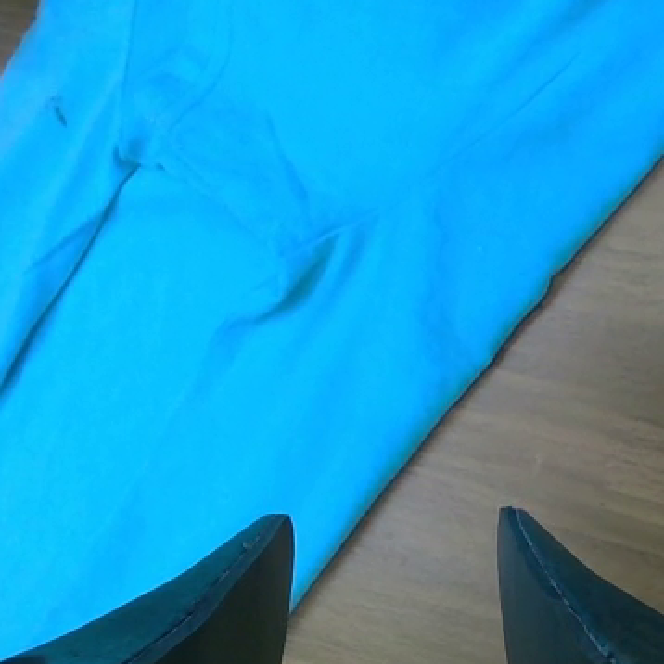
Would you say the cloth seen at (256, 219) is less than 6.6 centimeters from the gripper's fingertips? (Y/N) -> N
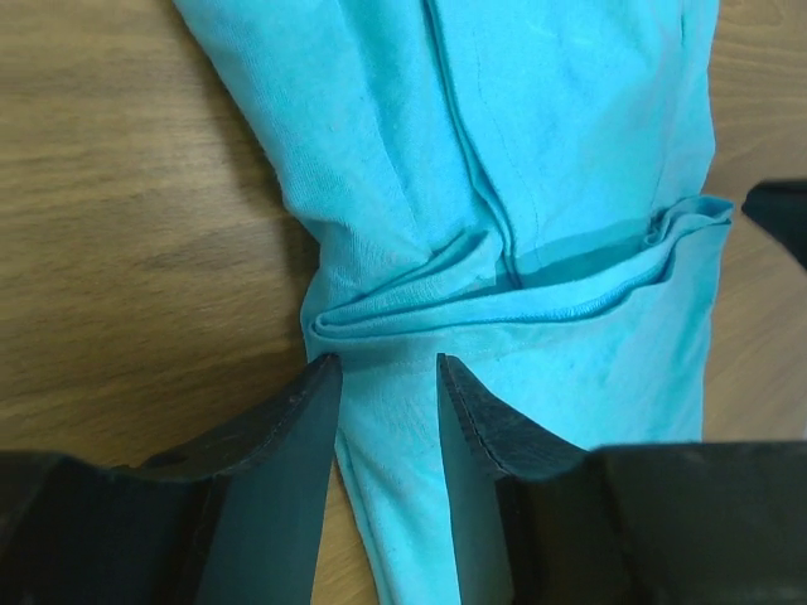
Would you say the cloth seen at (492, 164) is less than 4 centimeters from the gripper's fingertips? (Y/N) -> N
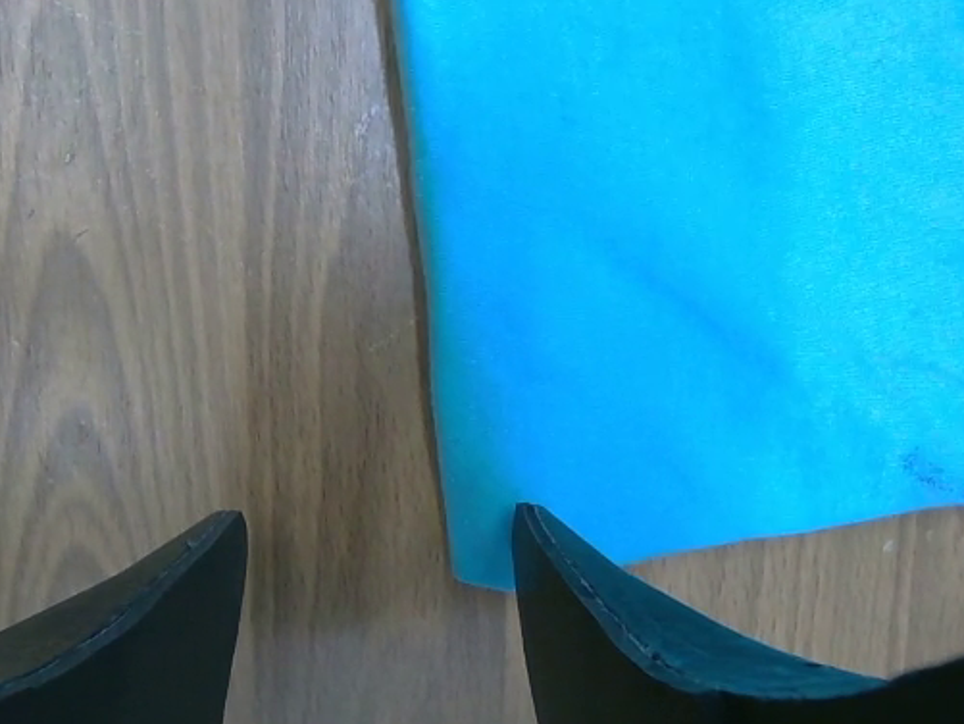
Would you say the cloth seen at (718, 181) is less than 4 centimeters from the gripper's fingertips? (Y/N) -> N
